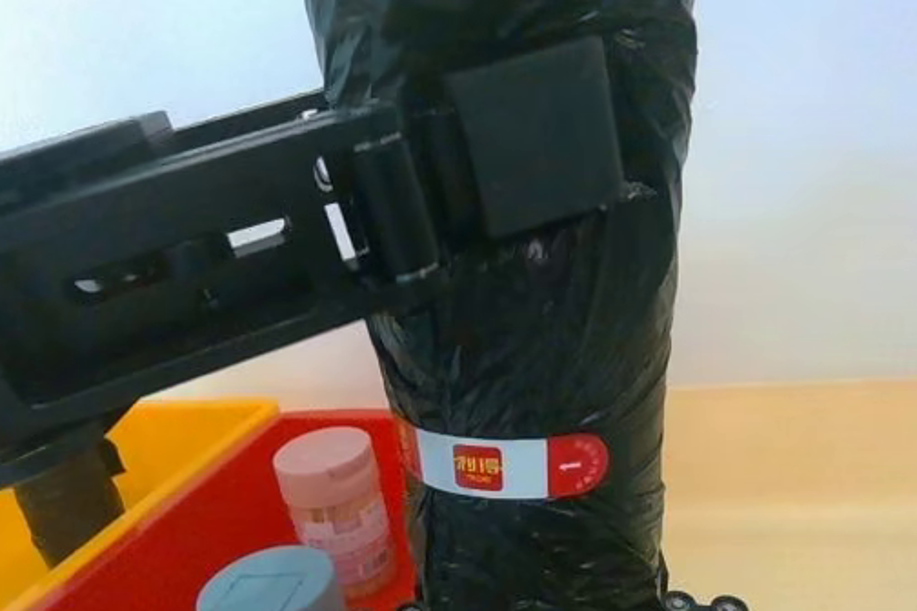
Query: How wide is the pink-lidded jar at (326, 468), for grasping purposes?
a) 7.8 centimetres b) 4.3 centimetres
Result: b)
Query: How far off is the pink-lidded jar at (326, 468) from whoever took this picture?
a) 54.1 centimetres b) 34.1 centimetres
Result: b)
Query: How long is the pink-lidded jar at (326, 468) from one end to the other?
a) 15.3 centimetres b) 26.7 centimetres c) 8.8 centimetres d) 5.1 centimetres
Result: c)
